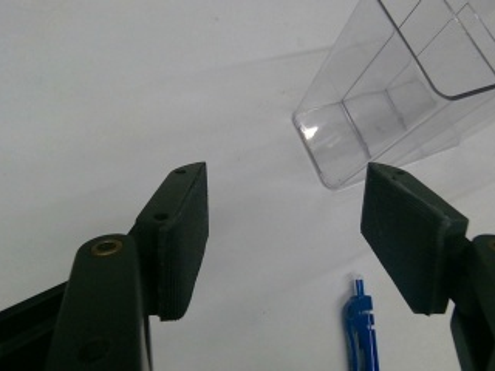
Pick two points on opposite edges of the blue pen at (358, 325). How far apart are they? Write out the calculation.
Physical size: about 1.5 cm
Edge pixels: (345, 327), (372, 324)
Size in pixels = sqrt((372 - 345)^2 + (327 - 324)^2) = 27 px
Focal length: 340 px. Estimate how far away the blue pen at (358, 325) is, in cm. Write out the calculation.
Depth = focal length * physical size / size in pixels = 340 * 1.5 / 27 = 18.9 cm
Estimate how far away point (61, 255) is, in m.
0.165
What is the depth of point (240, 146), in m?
0.211
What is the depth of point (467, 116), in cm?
16.5
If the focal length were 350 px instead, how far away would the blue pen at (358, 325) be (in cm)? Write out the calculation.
Depth = focal length * physical size / size in pixels = 350 * 1.5 / 27 = 19.4 cm
